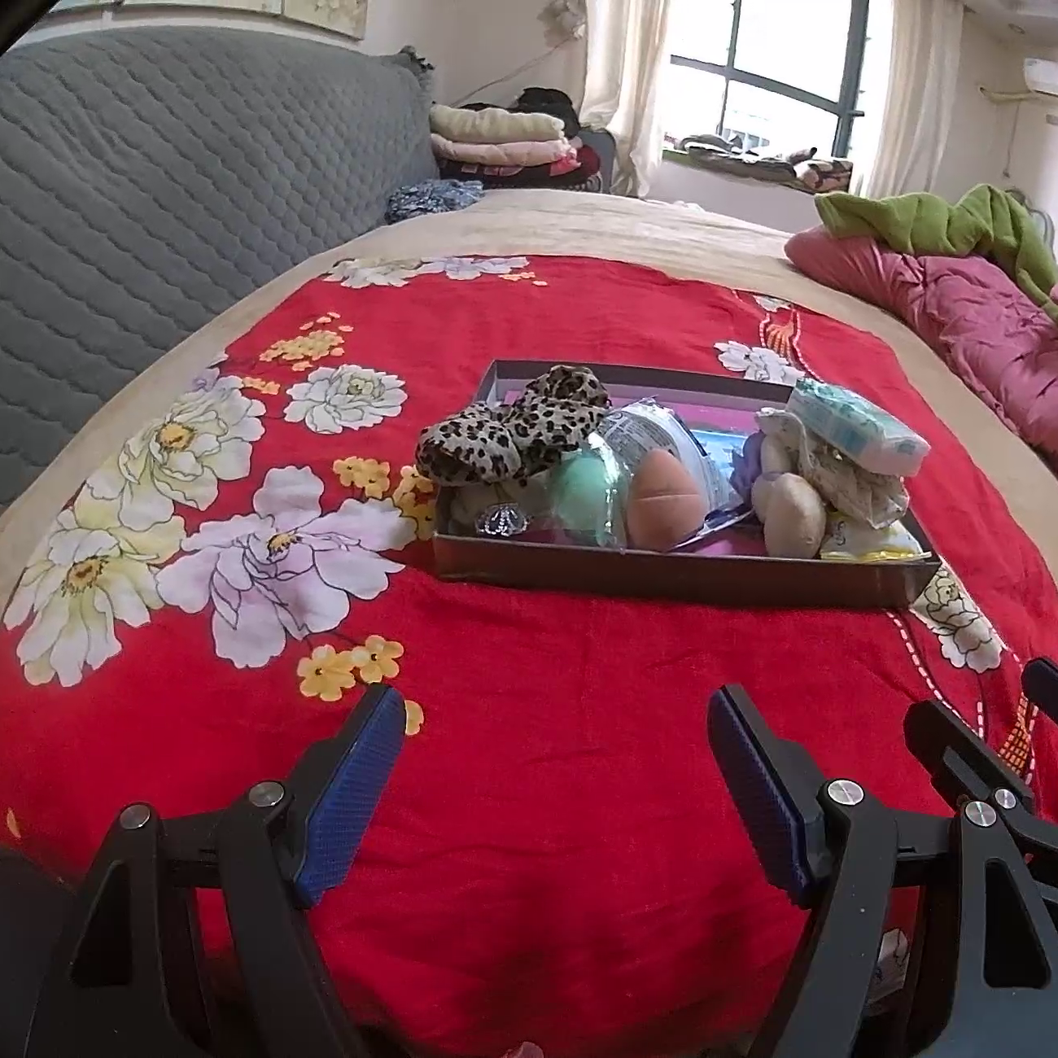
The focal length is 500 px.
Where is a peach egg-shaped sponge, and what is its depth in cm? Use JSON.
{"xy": [666, 499], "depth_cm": 23.6}
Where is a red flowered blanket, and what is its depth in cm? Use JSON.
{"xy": [536, 781], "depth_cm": 19.1}
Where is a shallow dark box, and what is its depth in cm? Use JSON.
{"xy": [675, 570], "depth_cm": 24.5}
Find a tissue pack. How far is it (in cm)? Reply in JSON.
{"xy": [854, 424], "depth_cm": 22.7}
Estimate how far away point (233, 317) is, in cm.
52.4
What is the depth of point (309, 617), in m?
0.218
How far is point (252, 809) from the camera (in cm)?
6.7
